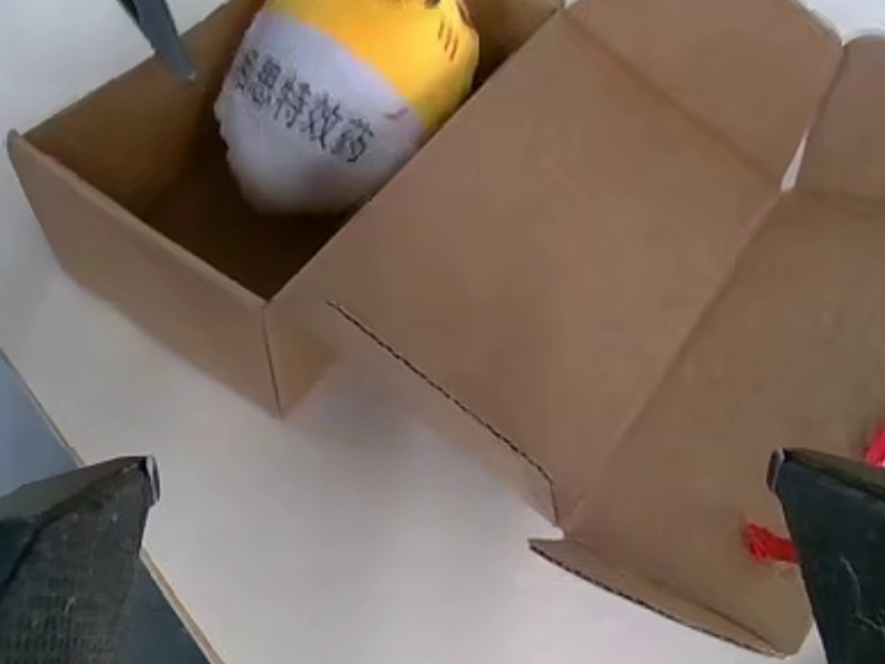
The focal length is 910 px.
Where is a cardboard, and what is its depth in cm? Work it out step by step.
Position in the image: (591, 284)
Edges: (489, 84), (873, 432)
Size in the image = √((873 - 489)² + (432 - 84)²) = 518 px
True size ≈ 14.3 cm
Distance from the camera = focal length · true size / size in the image = 910 · 14.3 / 518 = 25.1 cm
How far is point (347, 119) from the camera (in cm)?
25.9
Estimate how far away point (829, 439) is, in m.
0.247
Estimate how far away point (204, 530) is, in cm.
25.7
